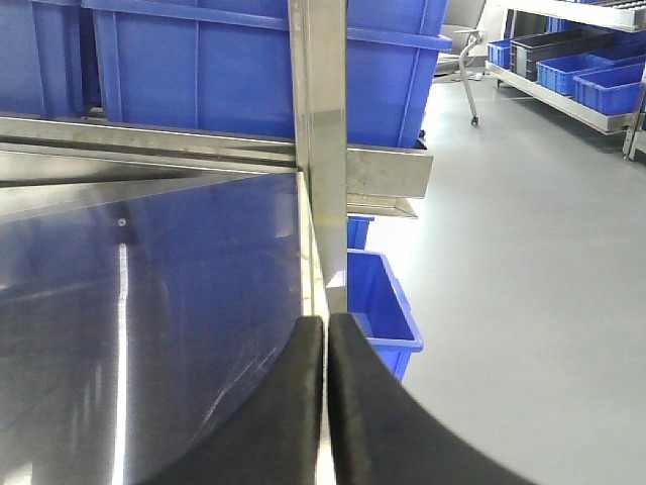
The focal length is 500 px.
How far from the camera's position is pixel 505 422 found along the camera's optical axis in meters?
1.21

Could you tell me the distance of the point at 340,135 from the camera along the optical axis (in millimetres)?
617

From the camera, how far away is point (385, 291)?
1.13m

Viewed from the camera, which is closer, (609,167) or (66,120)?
(66,120)

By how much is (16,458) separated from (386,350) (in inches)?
28.79

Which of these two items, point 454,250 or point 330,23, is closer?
point 330,23

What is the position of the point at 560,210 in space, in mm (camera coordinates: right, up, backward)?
(1065, 71, -2247)

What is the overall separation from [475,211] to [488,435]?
124.4 cm

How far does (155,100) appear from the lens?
0.68m

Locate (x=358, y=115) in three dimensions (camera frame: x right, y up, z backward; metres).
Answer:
(0.053, 0.158, -0.713)

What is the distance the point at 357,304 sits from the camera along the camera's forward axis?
49.11 inches

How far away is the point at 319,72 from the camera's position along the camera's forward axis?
58.1cm

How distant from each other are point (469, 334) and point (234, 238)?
3.898 ft

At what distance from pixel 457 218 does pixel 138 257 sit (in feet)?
6.24

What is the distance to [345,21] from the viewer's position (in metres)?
0.56

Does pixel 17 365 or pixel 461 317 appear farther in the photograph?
pixel 461 317

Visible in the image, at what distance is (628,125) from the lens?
2835 millimetres
